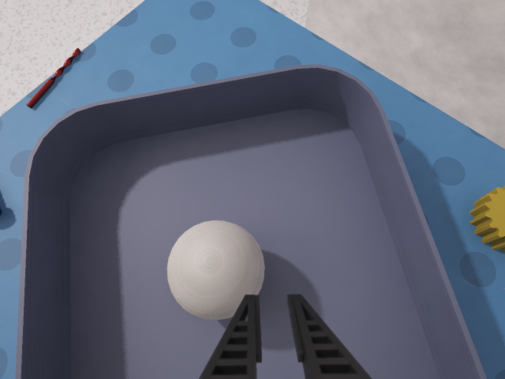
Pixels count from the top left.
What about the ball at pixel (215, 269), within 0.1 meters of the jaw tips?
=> Yes.
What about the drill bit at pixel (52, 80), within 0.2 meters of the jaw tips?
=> No.
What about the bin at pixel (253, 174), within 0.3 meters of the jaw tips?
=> Yes.
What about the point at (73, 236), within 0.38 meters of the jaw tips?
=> Yes.
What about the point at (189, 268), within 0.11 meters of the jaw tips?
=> Yes.
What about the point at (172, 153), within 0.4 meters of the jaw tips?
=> Yes.
